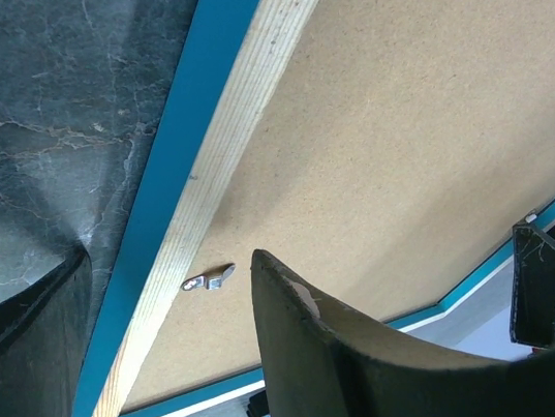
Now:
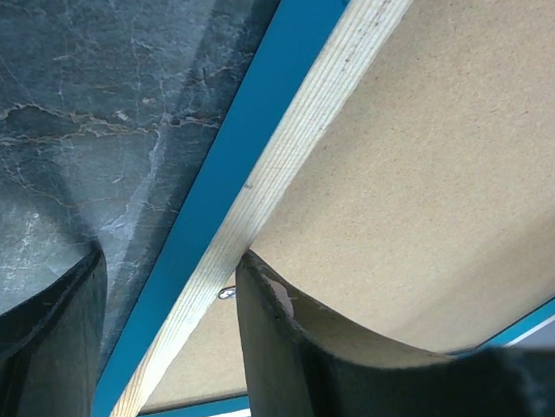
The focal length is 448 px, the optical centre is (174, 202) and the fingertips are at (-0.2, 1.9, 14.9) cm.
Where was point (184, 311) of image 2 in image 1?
[149, 307]
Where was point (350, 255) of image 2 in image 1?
[307, 231]
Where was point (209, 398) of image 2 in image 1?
[189, 388]
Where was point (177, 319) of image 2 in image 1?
[143, 315]
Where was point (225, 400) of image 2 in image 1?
[205, 388]
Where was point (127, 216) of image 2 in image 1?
[103, 224]
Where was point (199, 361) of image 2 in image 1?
[174, 353]
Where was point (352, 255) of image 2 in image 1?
[309, 230]
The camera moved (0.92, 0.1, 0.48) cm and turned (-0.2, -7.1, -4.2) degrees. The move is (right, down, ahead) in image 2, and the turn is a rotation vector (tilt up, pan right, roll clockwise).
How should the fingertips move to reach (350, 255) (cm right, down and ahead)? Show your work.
Match in image 1: (307, 231)
Lens distortion: small
Corrected for the turn = (307, 231) rotated by (0.2, 7.1, 4.2) degrees = (367, 243)
Disparity in x = 367 - 350 = 17 px
Pixels from centre = 367 - 174 = 193 px
Depth = (focal length * move right - pixels from centre * move ahead) / disparity = (448 * 0.92 - 193 * 0.48) / 17 = (412.16 - 92.64) / 17 = 319.52 / 17 = 18.8 cm
Right of the camera = (x - centre x) * depth / focal length = (350 - 174) * 18.8 / 448 = 7.4 cm
Down from the camera = (y - centre y) * depth / focal length = (255 - 202) * 18.8 / 448 = 2.2 cm
Offset = (right, down, depth) - fingertips = (7.4, 2.2, 18.8) - (-0.2, 1.9, 14.9) = (7.6, 0.3, 3.9) cm
Is that point where the fingertips would close? no
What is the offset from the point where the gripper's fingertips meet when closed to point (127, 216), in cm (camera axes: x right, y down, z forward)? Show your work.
Match in image 1: (103, 224)
Lens distortion: small
Corrected for the turn = (103, 224) rotated by (0.2, 7.1, 4.2) degrees = (158, 219)
Disparity in x = 158 - 127 = 31 px
Pixels from centre = 158 - 174 = -16 px
Depth = (focal length * move right - pixels from centre * move ahead) / disparity = (448 * 0.92 - (-16) * 0.48) / 31 = (412.16 - (-7.68)) / 31 = 419.84 / 31 = 13.5 cm
Right of the camera = (x - centre x) * depth / focal length = (127 - 174) * 13.5 / 448 = -1.4 cm
Down from the camera = (y - centre y) * depth / focal length = (216 - 202) * 13.5 / 448 = 0.4 cm
Offset = (right, down, depth) - fingertips = (-1.4, 0.4, 13.5) - (-0.2, 1.9, 14.9) = (-1.2, -1.5, -1.4) cm
Is that point where the fingertips would close? no
